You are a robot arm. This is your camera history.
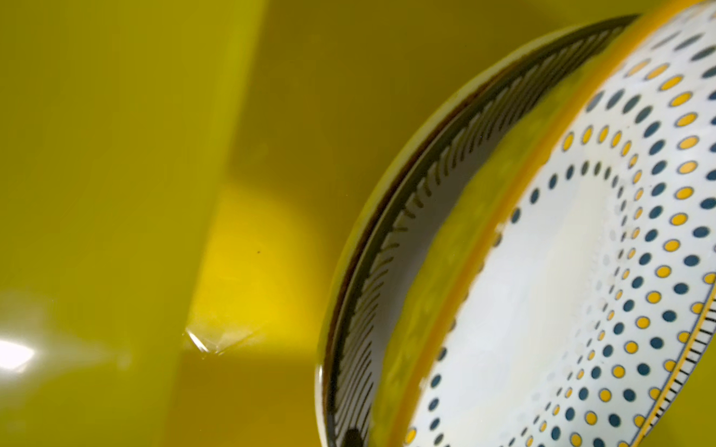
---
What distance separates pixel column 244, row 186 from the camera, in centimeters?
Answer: About 12.1 cm.
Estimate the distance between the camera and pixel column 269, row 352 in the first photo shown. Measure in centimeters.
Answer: About 14.1 cm.
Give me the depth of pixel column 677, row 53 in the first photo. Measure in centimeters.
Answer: About 10.9 cm.
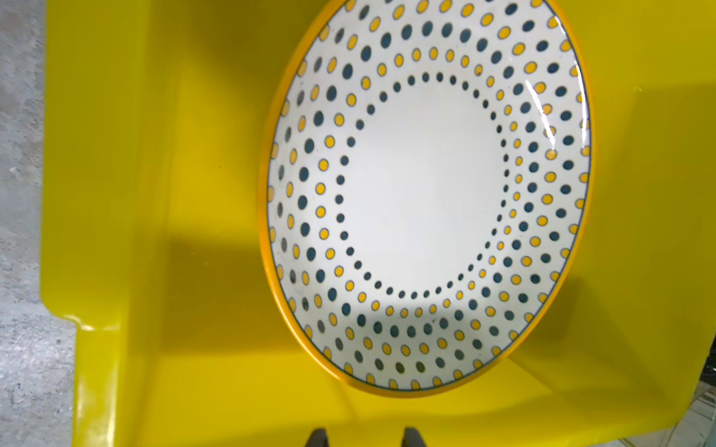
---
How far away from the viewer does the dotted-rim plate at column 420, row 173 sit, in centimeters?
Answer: About 20.8 cm.
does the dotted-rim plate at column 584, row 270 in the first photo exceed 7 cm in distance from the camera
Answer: Yep.
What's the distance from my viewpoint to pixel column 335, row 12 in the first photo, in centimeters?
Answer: About 11.5 cm.
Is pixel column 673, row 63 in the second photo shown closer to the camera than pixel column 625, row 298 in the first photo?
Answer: Nope.
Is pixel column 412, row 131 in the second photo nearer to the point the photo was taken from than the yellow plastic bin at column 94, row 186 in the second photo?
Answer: Nope.
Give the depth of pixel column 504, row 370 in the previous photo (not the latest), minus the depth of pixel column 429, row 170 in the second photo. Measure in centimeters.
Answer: -5.7 cm.
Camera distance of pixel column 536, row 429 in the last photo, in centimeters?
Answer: About 19.7 cm.
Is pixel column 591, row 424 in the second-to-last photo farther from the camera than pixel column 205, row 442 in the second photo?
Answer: Yep.
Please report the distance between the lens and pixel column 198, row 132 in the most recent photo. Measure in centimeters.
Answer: About 18.1 cm.
